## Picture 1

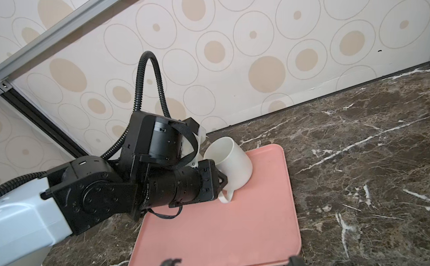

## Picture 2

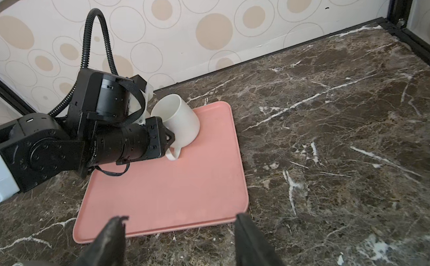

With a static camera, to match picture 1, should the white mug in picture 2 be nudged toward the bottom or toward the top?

toward the bottom

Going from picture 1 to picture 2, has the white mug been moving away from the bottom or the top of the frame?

the bottom

